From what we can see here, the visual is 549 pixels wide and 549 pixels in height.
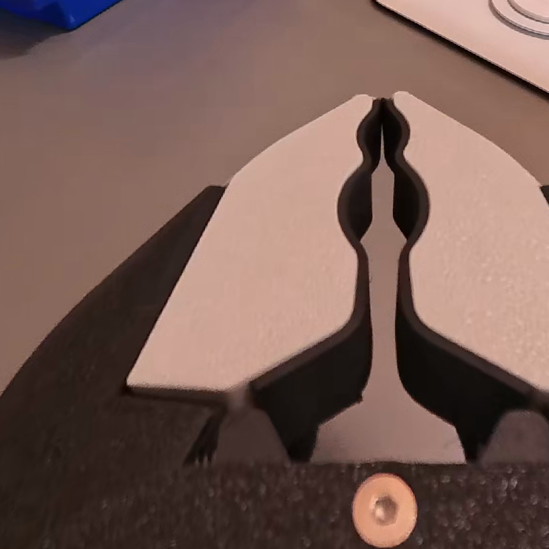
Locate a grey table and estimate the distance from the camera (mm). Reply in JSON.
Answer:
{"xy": [36, 160], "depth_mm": 290}

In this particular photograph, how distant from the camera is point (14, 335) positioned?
0.779 ft

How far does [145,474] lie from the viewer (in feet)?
0.22

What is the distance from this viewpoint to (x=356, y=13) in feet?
1.10

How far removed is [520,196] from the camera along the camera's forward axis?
0.09 meters

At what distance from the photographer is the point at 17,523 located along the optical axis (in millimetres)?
66

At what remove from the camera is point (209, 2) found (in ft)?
1.19

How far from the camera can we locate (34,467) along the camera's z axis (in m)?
0.07
